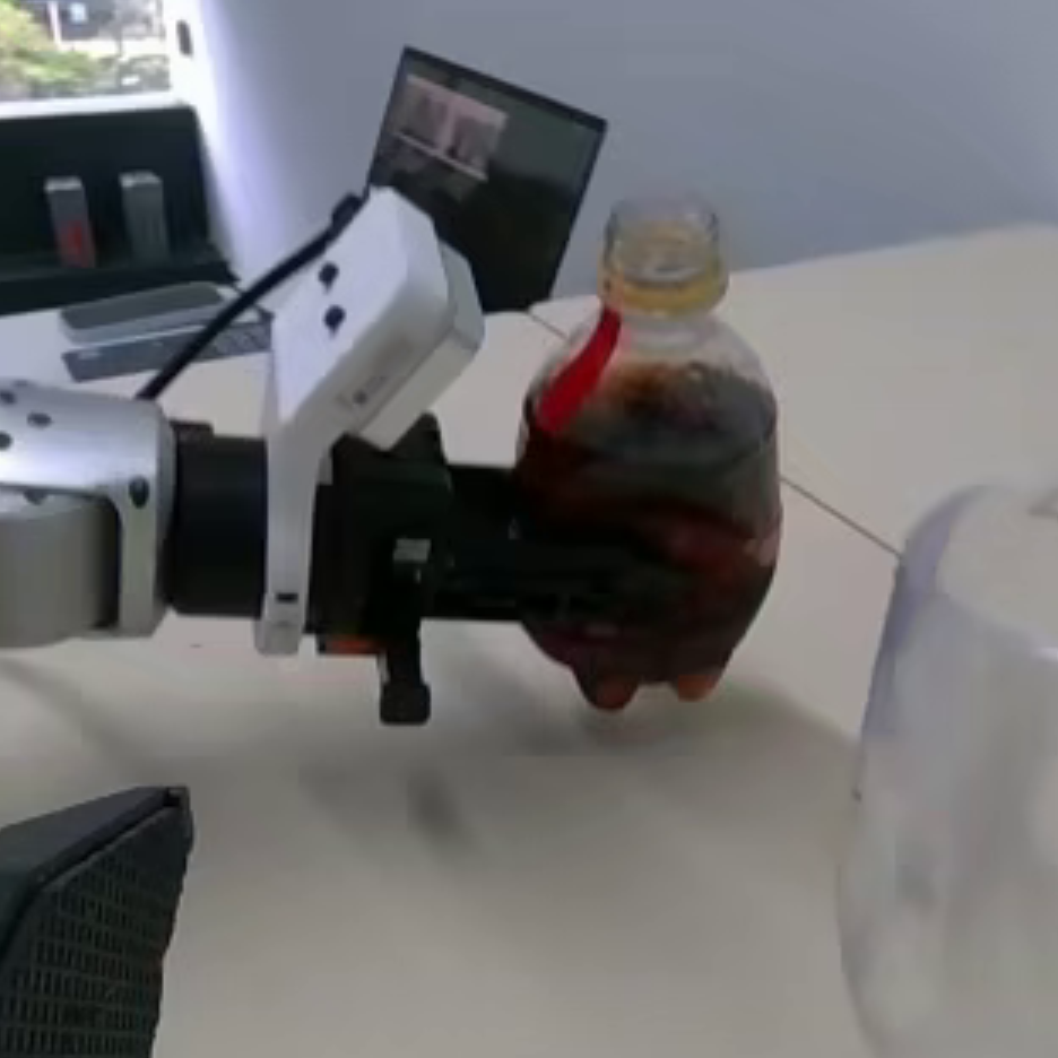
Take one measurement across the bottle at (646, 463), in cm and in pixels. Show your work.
Physical size ≈ 13.1 cm
Endpoints: (636, 203), (656, 684)
Apparent size = √((656 − 636)² + (684 − 203)²) = 481 px
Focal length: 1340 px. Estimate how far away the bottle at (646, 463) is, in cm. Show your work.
Distance from the camera = focal length × physical size ÷ apparent size = 1340 × 13.1 ÷ 481 = 36.5 cm
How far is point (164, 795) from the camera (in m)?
0.099
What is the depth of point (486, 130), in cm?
84.9
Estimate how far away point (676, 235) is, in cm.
33.7
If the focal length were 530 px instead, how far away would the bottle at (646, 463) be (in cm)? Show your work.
Distance from the camera = focal length × physical size ÷ apparent size = 530 × 13.1 ÷ 481 = 14.4 cm
